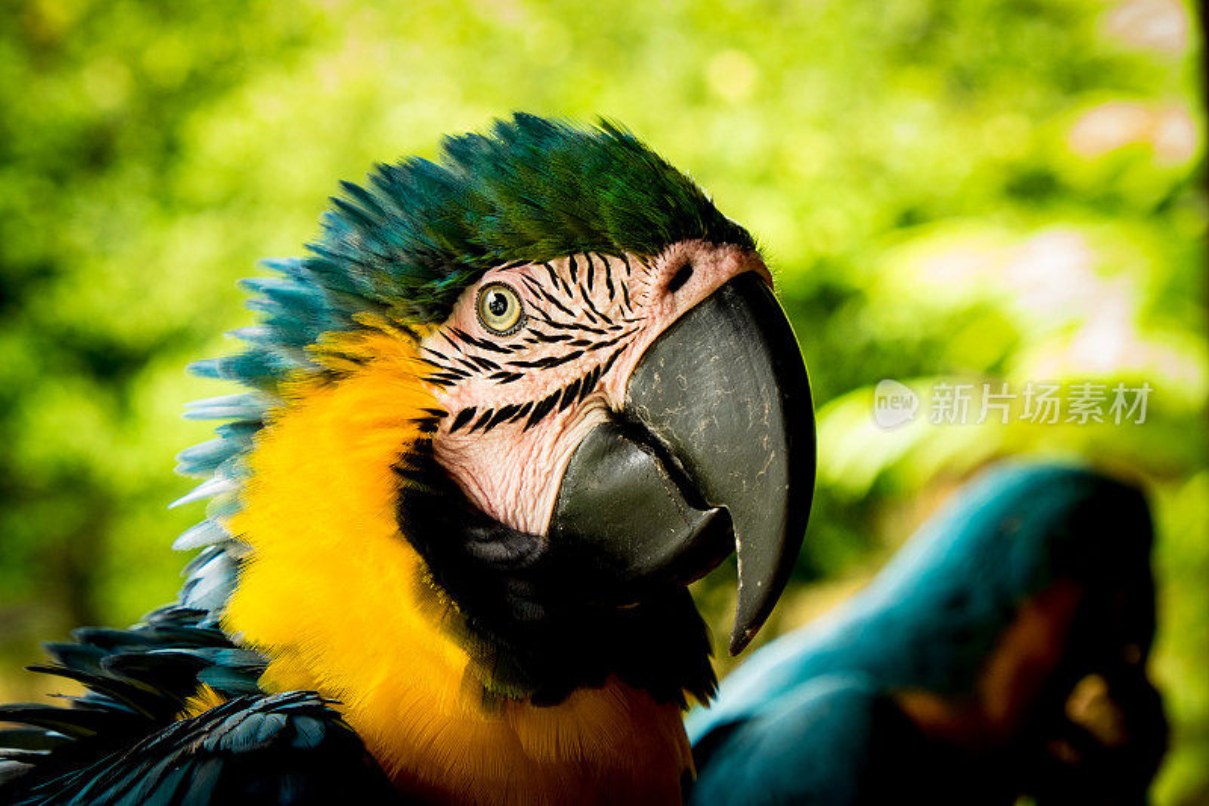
1. Estimate depth: the macaw seen at (964, 664).
332mm.
